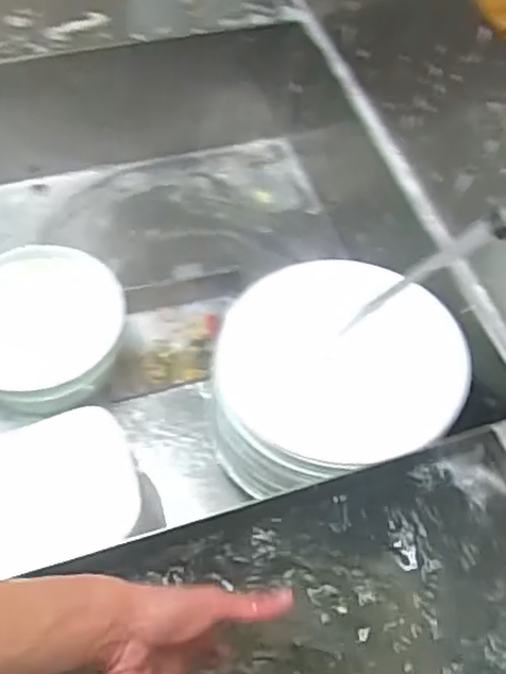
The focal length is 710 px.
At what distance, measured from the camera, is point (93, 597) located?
0.48m

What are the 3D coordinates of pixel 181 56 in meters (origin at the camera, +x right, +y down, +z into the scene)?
(-0.094, -0.369, 0.924)

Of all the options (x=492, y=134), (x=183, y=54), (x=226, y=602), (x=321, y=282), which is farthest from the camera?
(x=183, y=54)

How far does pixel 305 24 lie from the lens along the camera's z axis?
90.5 cm

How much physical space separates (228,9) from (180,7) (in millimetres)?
63

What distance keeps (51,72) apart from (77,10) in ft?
0.29

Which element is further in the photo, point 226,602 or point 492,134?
point 492,134

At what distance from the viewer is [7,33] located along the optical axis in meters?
0.87

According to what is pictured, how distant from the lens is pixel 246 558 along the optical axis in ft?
1.95

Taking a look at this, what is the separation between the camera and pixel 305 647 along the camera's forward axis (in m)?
0.57

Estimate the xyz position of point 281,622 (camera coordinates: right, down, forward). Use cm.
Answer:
(2.3, 22.5, 57.4)

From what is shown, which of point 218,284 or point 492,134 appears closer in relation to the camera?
point 492,134

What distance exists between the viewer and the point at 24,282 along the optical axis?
2.821ft

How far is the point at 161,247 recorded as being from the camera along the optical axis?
0.95 meters

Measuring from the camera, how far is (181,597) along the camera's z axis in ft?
1.68

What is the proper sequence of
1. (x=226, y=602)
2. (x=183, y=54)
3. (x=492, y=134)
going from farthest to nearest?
(x=183, y=54) → (x=492, y=134) → (x=226, y=602)

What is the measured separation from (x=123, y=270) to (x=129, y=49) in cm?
27.9

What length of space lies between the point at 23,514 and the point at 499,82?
565 millimetres

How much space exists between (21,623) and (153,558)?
6.32 inches

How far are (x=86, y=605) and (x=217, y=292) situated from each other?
0.55 m

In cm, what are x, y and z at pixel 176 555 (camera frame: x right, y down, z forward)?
(-6.1, 17.5, 58.2)

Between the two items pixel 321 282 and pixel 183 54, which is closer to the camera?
pixel 321 282

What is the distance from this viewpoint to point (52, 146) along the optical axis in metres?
1.01
